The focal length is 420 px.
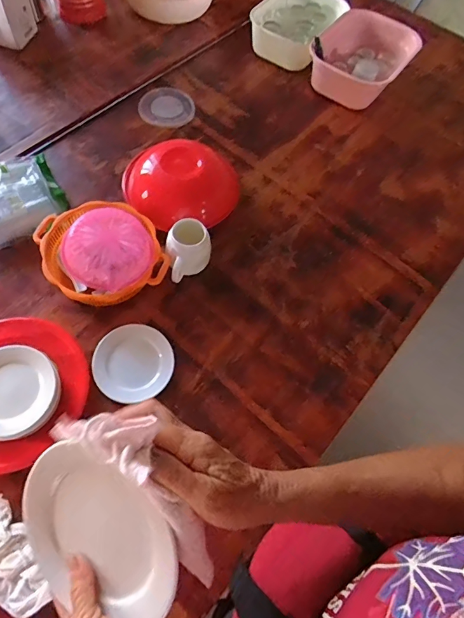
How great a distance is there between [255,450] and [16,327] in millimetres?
483

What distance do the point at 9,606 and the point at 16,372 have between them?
32.7 centimetres

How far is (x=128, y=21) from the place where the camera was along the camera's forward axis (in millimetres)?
1250

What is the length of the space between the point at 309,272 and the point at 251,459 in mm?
395

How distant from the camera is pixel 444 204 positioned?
1.053 m

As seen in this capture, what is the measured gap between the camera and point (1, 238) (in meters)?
0.810

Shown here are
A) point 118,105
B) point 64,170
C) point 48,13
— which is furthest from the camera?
point 48,13

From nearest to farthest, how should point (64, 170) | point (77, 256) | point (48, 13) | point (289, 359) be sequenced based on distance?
point (77, 256)
point (289, 359)
point (64, 170)
point (48, 13)

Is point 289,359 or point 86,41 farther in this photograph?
point 86,41

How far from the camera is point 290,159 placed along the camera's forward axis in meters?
0.992

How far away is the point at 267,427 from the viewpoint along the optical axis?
0.768 m

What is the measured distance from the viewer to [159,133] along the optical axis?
3.405 ft

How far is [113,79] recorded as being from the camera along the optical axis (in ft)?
3.425

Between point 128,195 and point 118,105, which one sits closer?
point 128,195

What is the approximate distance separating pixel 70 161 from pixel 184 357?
1.795ft

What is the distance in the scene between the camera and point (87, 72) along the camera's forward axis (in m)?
1.094

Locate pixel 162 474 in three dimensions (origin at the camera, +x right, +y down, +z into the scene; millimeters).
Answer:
(-49, 114, 297)

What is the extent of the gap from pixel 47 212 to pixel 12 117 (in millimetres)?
376

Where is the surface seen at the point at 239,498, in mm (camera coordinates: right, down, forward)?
(4, 134, 309)

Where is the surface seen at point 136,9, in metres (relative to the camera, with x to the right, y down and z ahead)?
(-0.294, -0.924, 1.213)

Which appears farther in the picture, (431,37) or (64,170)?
(431,37)

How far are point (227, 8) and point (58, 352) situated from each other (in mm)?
1156

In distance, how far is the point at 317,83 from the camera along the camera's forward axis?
1105 millimetres
